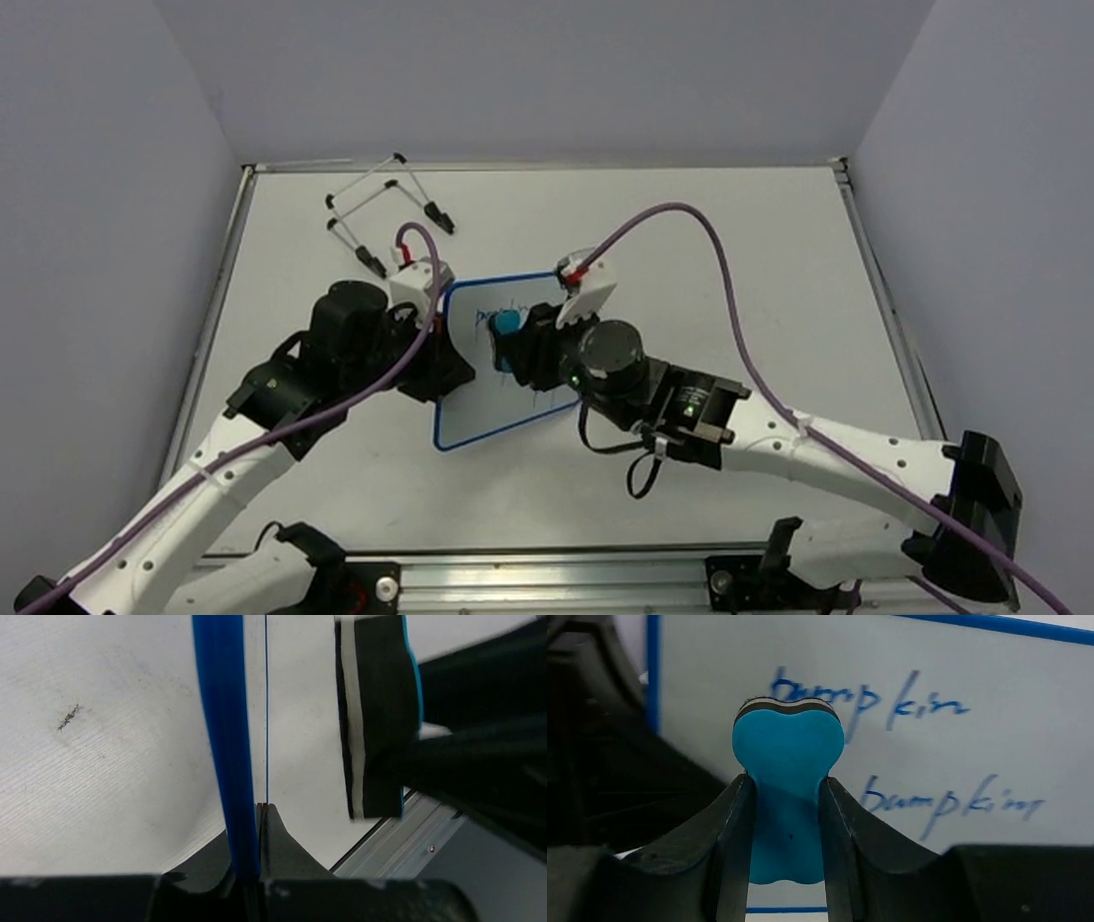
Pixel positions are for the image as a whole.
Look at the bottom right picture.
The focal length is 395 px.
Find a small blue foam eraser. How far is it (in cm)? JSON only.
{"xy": [788, 741], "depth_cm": 13.2}
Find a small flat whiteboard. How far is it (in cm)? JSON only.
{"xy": [1030, 692], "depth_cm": 18.6}
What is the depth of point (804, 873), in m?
0.146
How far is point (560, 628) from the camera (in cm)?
14.9
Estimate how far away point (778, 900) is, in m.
0.246
